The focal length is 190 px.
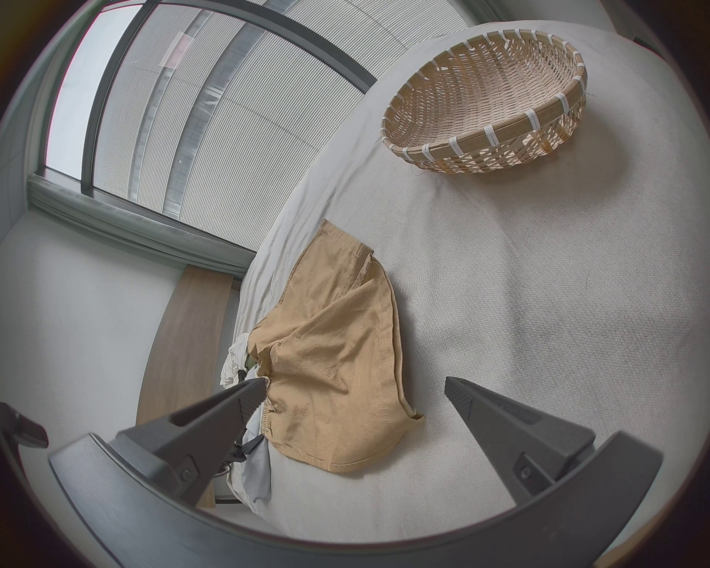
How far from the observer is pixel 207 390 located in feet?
2.582

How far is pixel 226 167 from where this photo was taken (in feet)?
3.093

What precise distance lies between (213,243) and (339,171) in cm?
115.7

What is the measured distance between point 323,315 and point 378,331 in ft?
0.325

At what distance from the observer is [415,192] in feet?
0.835

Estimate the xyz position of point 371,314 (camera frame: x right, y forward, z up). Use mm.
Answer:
(22, 244, -38)

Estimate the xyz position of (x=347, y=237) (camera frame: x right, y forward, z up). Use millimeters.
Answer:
(-12, 356, 91)

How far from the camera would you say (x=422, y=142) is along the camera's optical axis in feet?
0.771

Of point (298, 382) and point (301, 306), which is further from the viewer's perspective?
point (301, 306)

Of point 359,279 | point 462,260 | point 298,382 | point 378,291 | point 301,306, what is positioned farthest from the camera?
point 301,306

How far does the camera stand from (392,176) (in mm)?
311

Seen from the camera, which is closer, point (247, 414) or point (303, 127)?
point (247, 414)

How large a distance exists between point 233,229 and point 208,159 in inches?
20.60

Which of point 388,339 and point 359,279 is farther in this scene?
point 359,279

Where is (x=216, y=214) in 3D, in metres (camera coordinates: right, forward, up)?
(-0.974, 1.126, 0.499)

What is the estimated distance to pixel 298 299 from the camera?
436 millimetres

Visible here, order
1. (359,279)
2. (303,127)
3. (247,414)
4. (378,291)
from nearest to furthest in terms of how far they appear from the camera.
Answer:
(247,414) → (378,291) → (359,279) → (303,127)

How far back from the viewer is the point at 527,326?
0.111 m

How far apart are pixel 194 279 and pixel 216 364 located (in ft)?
2.163

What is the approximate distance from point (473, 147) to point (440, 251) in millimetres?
108

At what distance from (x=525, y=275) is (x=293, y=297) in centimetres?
45.9

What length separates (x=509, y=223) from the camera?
0.141 meters

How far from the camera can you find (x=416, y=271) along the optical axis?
0.703 feet
